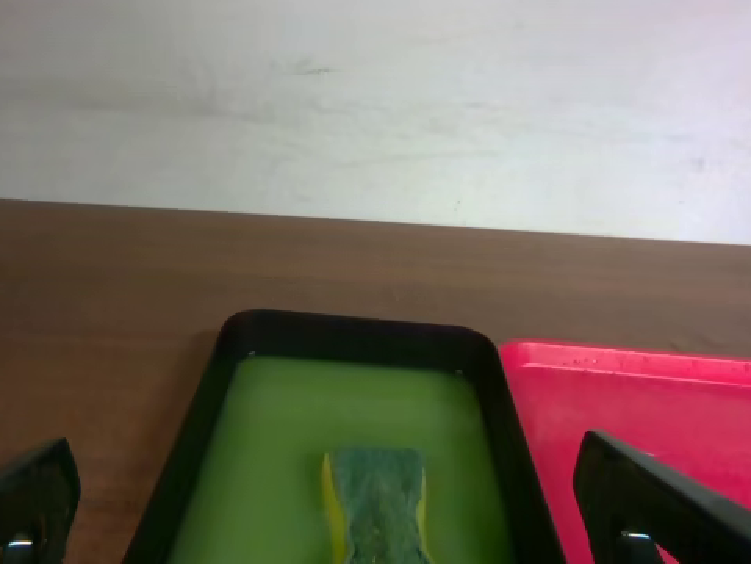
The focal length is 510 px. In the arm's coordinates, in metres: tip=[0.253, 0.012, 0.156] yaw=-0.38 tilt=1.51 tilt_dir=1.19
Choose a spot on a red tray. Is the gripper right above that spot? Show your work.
Red tray: at (726, 415)
Spot straight below the gripper: below the image
Gap right in the image ~ 0.290 m
Gap up in the image ~ 0.196 m
Image right, in the arm's axes = (cos(yaw), sin(yaw)) = (cos(-0.38), sin(-0.38)) = (0.929, -0.371)
Image up, in the arm's axes = (-sin(yaw), cos(yaw)) = (0.371, 0.929)
Move = gap right * image right + gap up * image up = 0.290 * (0.929, -0.371) + 0.196 * (0.371, 0.929) = (0.342, 0.074) m
New position = tip + move = (0.253, 0.012) + (0.342, 0.074) = (0.595, 0.086) m
Length of the move = sqrt(0.342**2 + 0.074**2) = 0.350 m
Lined up (within 0.02 m)? 0.350 >= 0.02, so no
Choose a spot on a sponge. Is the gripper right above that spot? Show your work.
Sponge: at (371, 477)
Spot straight below the gripper: below the image
Gap right in the image ~ 0.030 m
Gap up in the image ~ 0.110 m
Image right, in the arm's axes = (cos(yaw), sin(yaw)) = (cos(-0.38), sin(-0.38)) = (0.929, -0.371)
Image up, in the arm's axes = (-sin(yaw), cos(yaw)) = (0.371, 0.929)
Move = gap right * image right + gap up * image up = 0.030 * (0.929, -0.371) + 0.110 * (0.371, 0.929) = (0.069, 0.091) m
New position = tip + move = (0.253, 0.012) + (0.069, 0.091) = (0.322, 0.103) m
Length of the move = sqrt(0.069**2 + 0.091**2) = 0.114 m
Lined up (within 0.02 m)? 0.114 >= 0.02, so no
